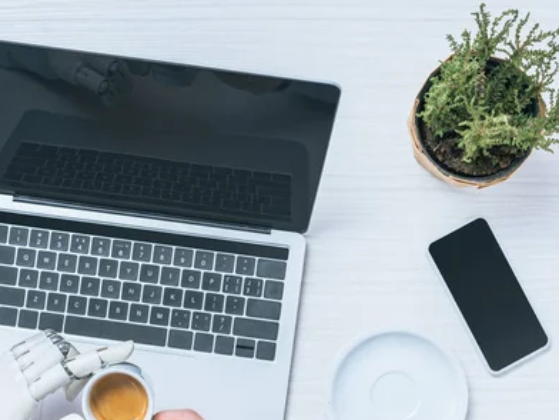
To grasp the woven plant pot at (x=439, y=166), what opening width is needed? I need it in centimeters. 10.9
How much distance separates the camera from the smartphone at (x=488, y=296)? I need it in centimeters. 108.9
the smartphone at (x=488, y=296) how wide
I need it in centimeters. 6.0
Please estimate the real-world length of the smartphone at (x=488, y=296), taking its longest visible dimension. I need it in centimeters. 13.3
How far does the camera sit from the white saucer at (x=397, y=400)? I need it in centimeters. 108.8
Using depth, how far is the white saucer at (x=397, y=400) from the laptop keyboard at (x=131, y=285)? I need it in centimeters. 26.2
